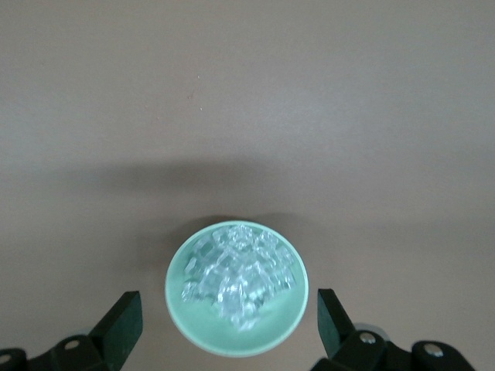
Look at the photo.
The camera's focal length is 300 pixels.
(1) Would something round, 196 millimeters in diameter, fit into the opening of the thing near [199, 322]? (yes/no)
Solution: No
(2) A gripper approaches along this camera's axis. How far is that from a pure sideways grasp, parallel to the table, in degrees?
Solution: 83
